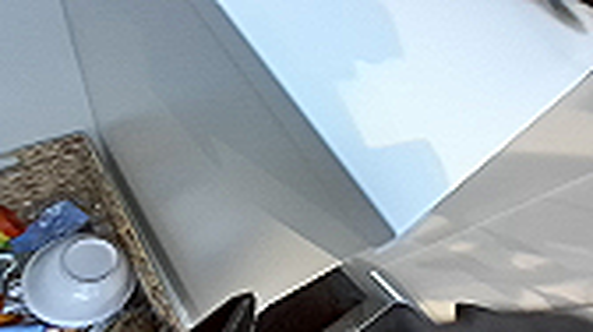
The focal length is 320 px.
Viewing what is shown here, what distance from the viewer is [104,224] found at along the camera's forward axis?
0.645 meters

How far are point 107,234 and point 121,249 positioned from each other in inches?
1.78

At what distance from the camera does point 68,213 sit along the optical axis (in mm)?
628

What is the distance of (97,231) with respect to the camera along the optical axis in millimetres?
638

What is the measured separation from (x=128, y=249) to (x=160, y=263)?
97mm

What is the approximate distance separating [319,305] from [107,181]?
0.601 metres

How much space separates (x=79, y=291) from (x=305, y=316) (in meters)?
0.538

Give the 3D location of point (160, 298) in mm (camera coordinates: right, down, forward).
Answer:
(-238, 223, 569)

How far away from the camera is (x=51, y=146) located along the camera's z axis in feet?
1.926

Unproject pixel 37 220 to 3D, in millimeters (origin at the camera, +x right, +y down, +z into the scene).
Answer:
(-494, 89, 608)

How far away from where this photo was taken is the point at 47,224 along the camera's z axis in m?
0.612

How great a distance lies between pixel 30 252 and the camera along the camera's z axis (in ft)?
1.927

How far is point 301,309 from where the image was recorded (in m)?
0.867

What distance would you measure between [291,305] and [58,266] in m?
0.557

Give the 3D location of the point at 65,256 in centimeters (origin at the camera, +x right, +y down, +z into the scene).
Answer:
(-39.8, 14.3, 55.2)

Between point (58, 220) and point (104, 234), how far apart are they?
0.088 m

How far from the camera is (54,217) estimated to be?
0.619 m

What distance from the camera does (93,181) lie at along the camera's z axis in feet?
2.095
